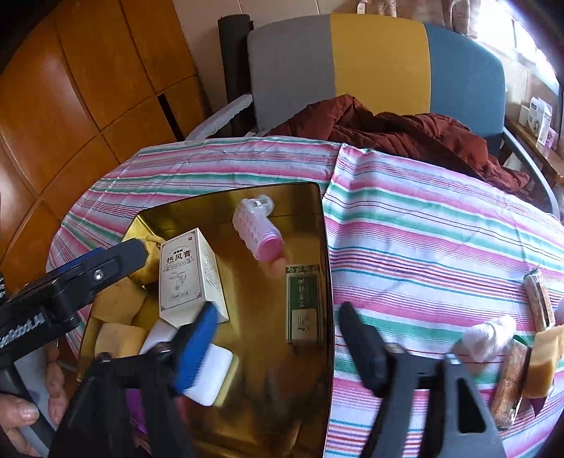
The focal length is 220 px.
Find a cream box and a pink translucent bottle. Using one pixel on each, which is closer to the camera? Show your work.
Cream box: pixel (187, 278), depth ≈ 19.0 cm
Pink translucent bottle: pixel (256, 229), depth ≈ 23.2 cm
Comparison: 19.0 < 23.2
Closer: cream box
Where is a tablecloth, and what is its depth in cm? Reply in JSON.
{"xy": [441, 247], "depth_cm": 21.2}
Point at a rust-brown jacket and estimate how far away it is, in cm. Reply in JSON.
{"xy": [405, 134], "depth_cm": 37.0}
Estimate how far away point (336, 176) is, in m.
0.31
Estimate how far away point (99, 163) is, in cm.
66.5
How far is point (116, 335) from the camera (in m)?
0.18
